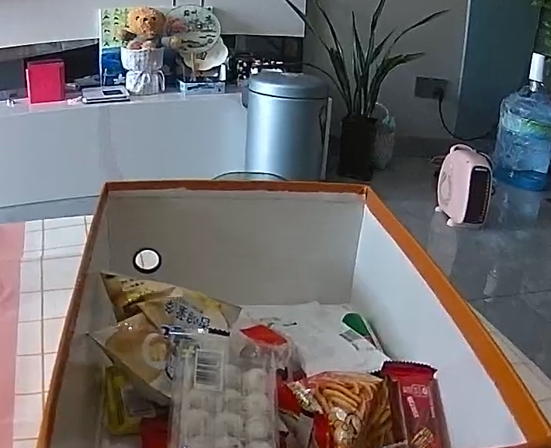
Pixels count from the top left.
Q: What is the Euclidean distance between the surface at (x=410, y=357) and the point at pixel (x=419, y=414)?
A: Around 7.2 cm
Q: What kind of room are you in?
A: It looks like a living room in a home, with a shiny grey tiled floor and a long low cabinet.
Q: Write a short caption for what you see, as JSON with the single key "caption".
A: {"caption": "An open box of packaged snacks with an orange rim, in front of a low cabinet and a potted plant"}
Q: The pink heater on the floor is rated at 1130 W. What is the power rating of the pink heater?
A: 1130 W
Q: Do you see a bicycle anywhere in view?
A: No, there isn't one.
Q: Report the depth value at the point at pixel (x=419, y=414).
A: Around 30.2 cm
